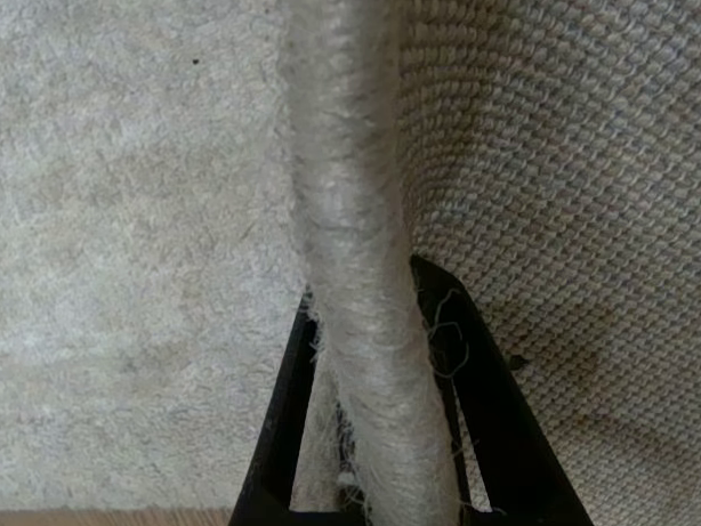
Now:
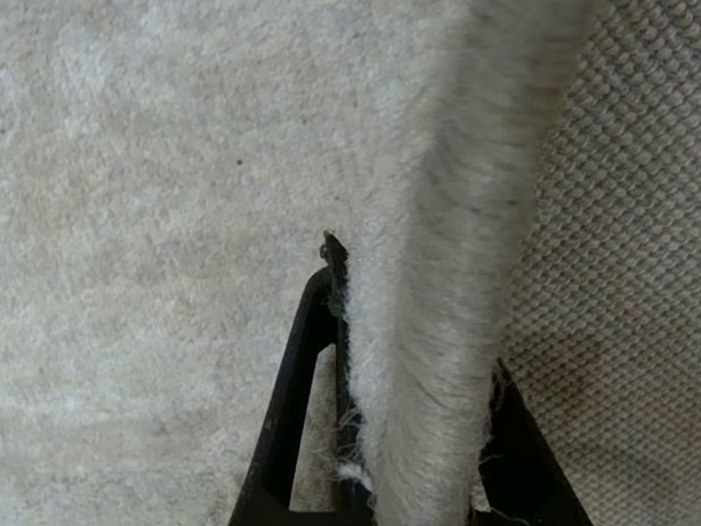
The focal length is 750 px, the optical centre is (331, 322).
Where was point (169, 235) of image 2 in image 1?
[122, 150]
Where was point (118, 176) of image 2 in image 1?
[60, 82]
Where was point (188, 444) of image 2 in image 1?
[159, 380]
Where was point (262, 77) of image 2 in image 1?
out of view
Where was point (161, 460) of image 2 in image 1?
[131, 398]
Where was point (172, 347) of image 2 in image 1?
[135, 276]
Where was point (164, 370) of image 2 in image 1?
[128, 301]
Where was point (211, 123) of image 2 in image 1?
[161, 15]
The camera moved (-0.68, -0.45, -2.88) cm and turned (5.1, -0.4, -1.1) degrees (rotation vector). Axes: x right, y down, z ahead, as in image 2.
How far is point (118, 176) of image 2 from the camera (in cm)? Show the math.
Match in image 1: (60, 82)
Lens distortion: small
With the camera's turn undone = (60, 82) rotated by (-5.1, 0.4, 1.1) degrees = (76, 149)
Shift in x = 76 - 118 = -42 px
Pixels from centre = 76 - 331 = -255 px
Depth = (focal length * move right - pixels from centre * move ahead) / shift = (750 * (-0.68) - (-255) * (-2.88)) / (-42) = (-510 - 734.4) / (-42) = -1244.4 / (-42) = 29.6 cm
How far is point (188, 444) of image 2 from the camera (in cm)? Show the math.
Match in image 1: (159, 380)
Lens distortion: small
With the camera's turn undone = (159, 380) rotated by (-5.1, 0.4, 1.1) degrees = (161, 444)
Shift in x = 161 - 188 = -27 px
Pixels from centre = 161 - 331 = -170 px
Depth = (focal length * move right - pixels from centre * move ahead) / shift = (750 * (-0.68) - (-170) * (-2.88)) / (-27) = (-510 - 489.6) / (-27) = -999.6 / (-27) = 37.0 cm
